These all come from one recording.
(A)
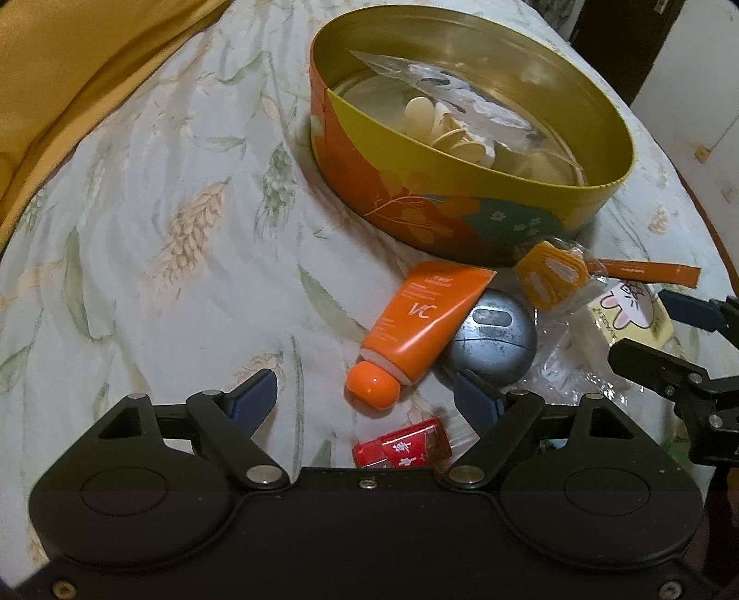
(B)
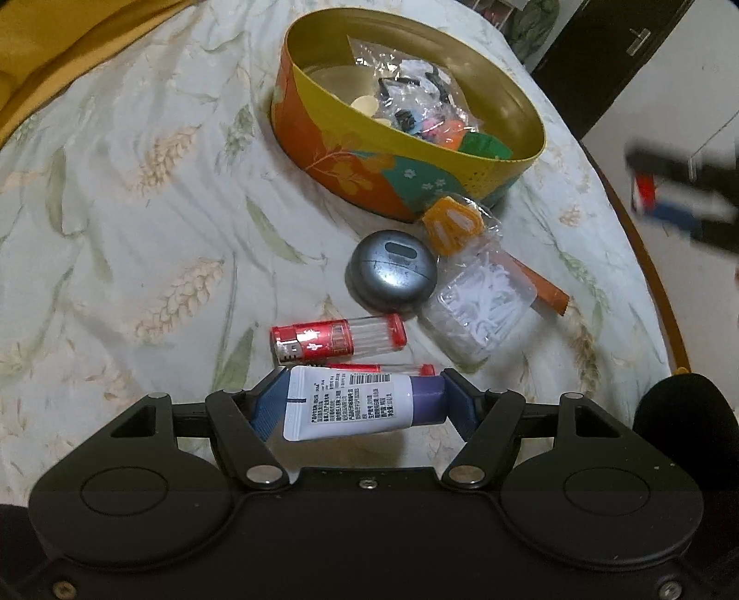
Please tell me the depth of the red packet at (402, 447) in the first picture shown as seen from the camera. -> 16.7 centimeters
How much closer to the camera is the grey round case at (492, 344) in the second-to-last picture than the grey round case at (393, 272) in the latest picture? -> 5.2 centimeters
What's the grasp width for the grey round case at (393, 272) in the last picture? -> 6.3 centimeters
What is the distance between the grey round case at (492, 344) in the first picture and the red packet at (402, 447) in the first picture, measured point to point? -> 7.7 centimeters
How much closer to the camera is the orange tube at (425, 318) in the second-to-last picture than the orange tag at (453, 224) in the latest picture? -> 6.9 centimeters
